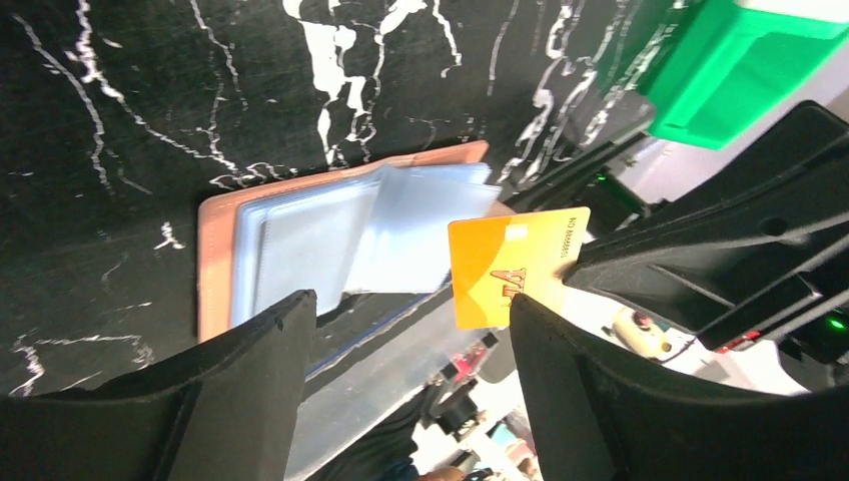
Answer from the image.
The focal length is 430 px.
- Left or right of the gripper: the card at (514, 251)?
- Right.
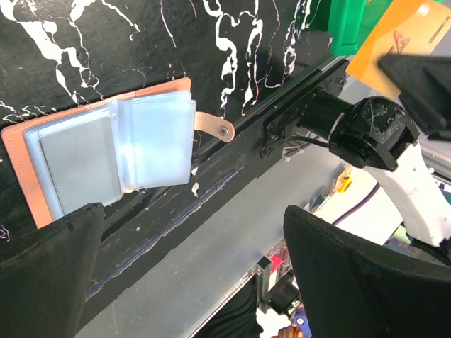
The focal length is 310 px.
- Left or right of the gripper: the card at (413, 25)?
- Right.
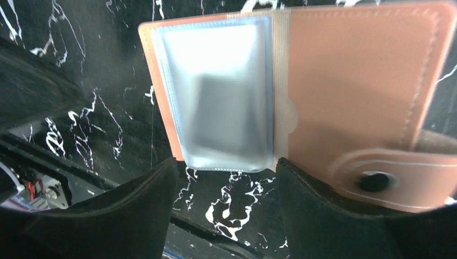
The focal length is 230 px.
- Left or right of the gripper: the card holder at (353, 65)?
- Right.
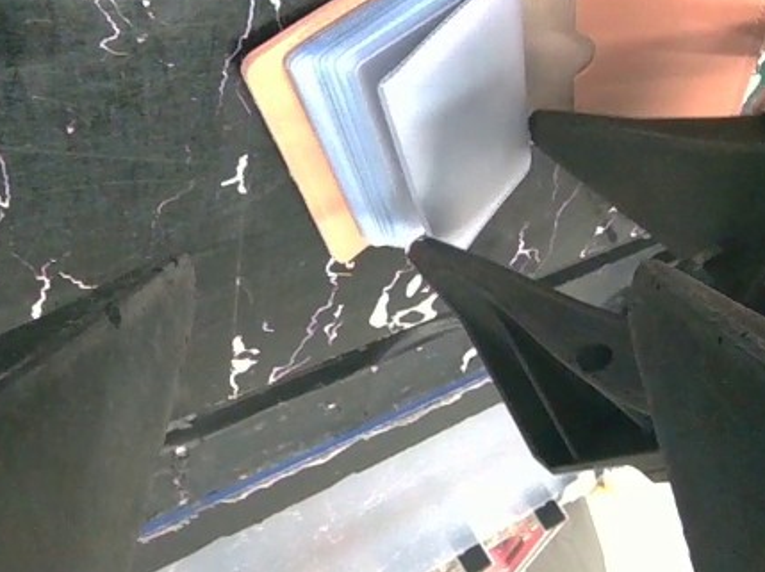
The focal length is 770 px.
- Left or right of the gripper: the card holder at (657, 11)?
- Right.
